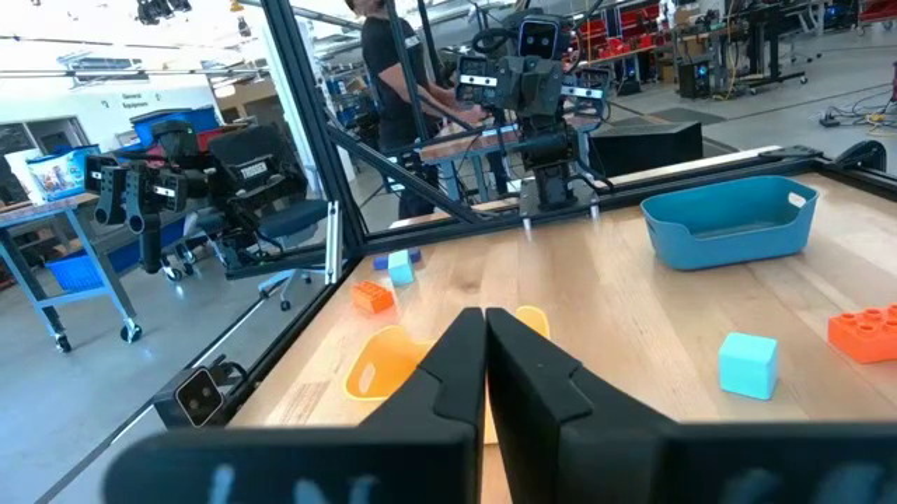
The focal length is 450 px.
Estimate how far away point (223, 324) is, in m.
2.851
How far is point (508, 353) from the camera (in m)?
0.086
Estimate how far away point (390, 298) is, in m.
0.587
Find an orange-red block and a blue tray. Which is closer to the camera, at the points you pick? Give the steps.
Orange-red block: pixel (861, 331), depth ≈ 30.4 cm
Blue tray: pixel (711, 212), depth ≈ 52.7 cm
Comparison: 30.4 < 52.7
Answer: orange-red block
